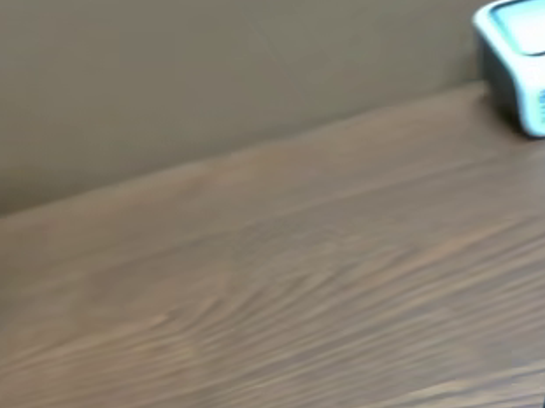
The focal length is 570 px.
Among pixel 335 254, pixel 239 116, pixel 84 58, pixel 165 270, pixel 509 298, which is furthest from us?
pixel 239 116

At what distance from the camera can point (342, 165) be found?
532mm

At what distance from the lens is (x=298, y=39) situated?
592 millimetres

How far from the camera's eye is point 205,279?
42.9 cm

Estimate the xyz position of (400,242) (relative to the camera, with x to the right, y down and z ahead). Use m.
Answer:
(0.090, 0.028, 0.413)

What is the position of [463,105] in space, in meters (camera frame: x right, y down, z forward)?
(0.189, -0.098, 0.579)

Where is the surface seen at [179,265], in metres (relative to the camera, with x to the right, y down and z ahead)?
(-0.075, 0.049, 0.454)

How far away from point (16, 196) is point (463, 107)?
1.641ft

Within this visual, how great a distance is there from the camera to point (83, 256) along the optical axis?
1.665ft

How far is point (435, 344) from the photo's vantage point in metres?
0.32

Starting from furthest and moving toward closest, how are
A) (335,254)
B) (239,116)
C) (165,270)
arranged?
(239,116) → (165,270) → (335,254)

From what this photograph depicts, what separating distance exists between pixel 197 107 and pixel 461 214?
0.31 m

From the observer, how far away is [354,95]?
2.050 ft

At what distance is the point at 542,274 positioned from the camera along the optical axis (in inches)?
13.87

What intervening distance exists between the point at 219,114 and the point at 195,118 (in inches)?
1.07

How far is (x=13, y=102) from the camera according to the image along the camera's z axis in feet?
1.95

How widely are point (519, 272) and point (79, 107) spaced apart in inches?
18.13

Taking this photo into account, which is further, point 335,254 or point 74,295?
point 74,295

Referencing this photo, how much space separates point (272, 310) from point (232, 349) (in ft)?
0.13

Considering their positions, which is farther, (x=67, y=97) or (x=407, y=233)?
(x=67, y=97)

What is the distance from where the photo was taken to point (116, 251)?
498mm

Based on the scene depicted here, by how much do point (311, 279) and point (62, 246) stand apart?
26.6cm

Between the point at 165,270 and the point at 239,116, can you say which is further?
the point at 239,116
